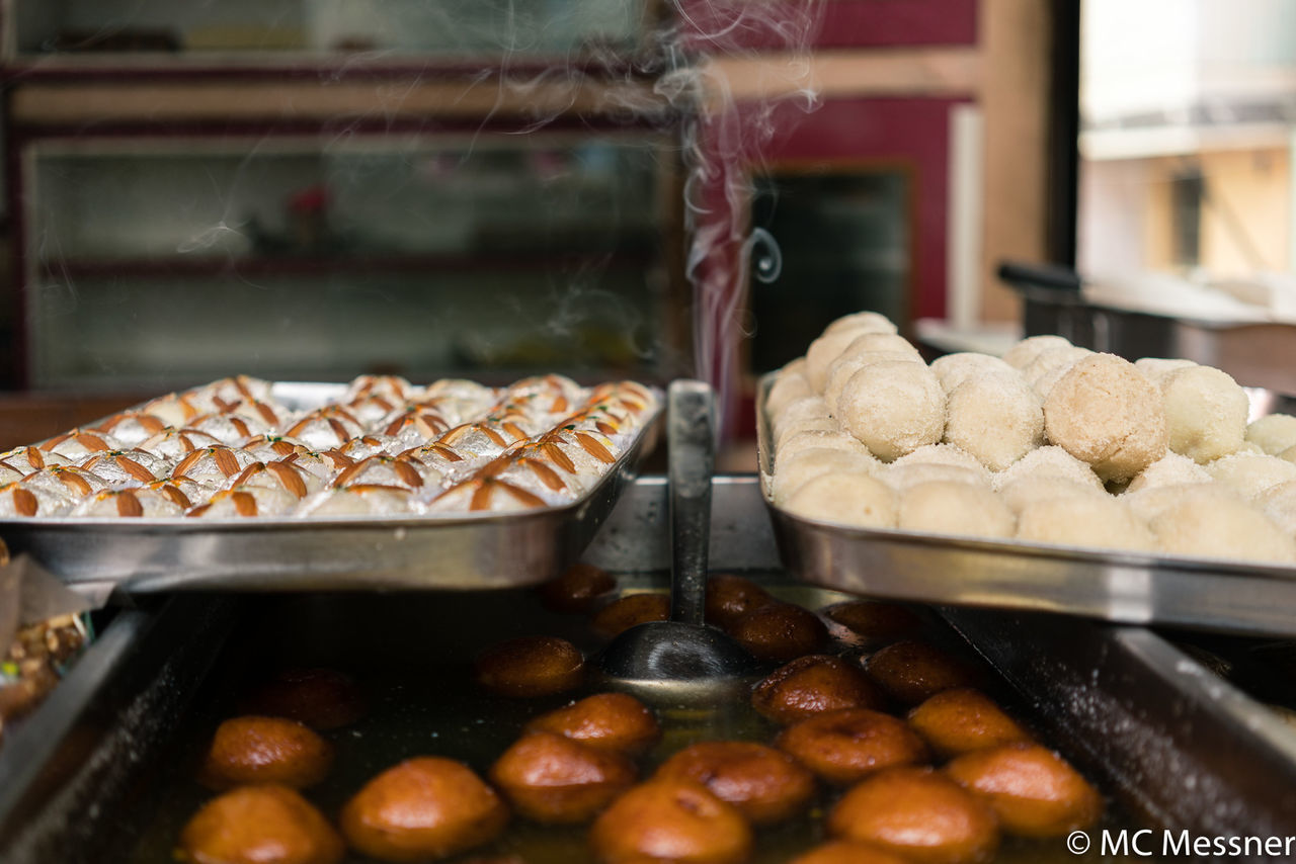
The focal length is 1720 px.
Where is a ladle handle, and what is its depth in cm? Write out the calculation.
Pixel: (690, 495)
Edge pixels: (687, 622), (693, 381)
Apparent size = sqrt((693 - 687)^2 + (622 - 381)^2) = 241 px
True size: about 12.4 cm
Distance from the camera = focal length * true size / apparent size = 1720 * 12.4 / 241 = 88.5 cm
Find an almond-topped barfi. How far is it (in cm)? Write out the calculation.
Pixel: (485, 498)
Edge pixels: (428, 504), (543, 499)
Apparent size = sqrt((543 - 428)^2 + (504 - 499)^2) = 115 px
True size: about 4.8 cm
Distance from the camera = focal length * true size / apparent size = 1720 * 4.8 / 115 = 71.8 cm
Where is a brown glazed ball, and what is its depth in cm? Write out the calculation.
Pixel: (1029, 789)
Edge pixels: (953, 761), (1101, 814)
Apparent size = sqrt((1101 - 953)^2 + (814 - 761)^2) = 157 px
True size: about 5.9 cm
Distance from the camera = focal length * true size / apparent size = 1720 * 5.9 / 157 = 64.6 cm
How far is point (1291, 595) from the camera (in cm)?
64.3
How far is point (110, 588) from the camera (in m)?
0.682
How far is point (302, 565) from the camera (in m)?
0.675
